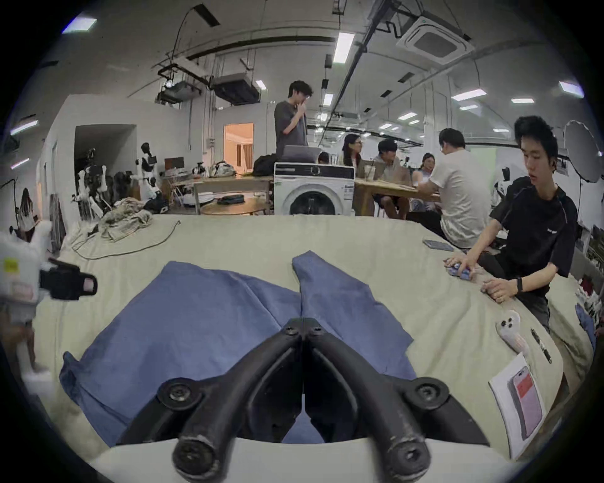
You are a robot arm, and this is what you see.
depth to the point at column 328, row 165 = 118.4 centimetres
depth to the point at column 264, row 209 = 161.0 centimetres
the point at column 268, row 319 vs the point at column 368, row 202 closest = the point at column 268, row 319
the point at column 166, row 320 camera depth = 25.3 centimetres
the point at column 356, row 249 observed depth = 57.2 centimetres
